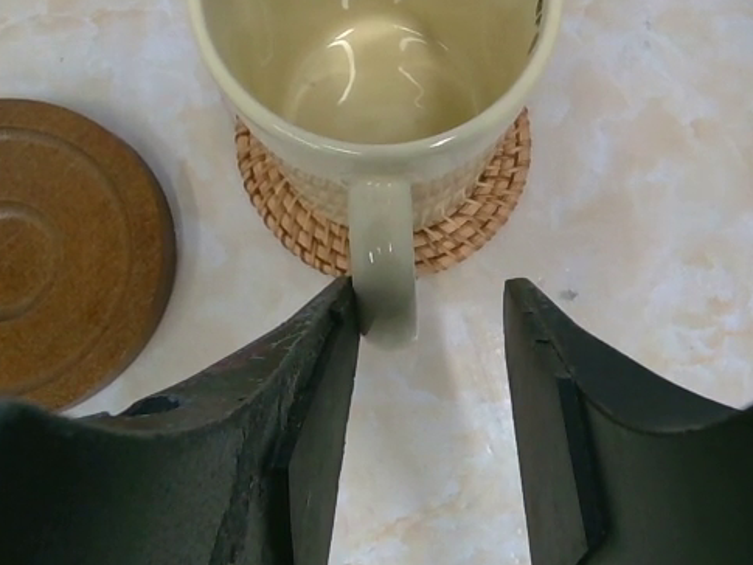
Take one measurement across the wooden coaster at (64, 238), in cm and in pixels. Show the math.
Actual span ≈ 9.8 cm
Opposite edges: (63, 109), (63, 405)
Span in the image = 405 - 109 = 296 px
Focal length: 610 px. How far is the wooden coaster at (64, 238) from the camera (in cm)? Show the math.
Depth = focal length * actual span / span in the image = 610 * 9.8 / 296 = 20.2 cm
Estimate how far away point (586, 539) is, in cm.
6.9
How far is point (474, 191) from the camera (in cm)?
22.1
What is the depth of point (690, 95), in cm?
24.1
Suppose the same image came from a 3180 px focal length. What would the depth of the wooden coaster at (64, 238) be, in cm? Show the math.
Depth = focal length * actual span / span in the image = 3180 * 9.8 / 296 = 105.3 cm
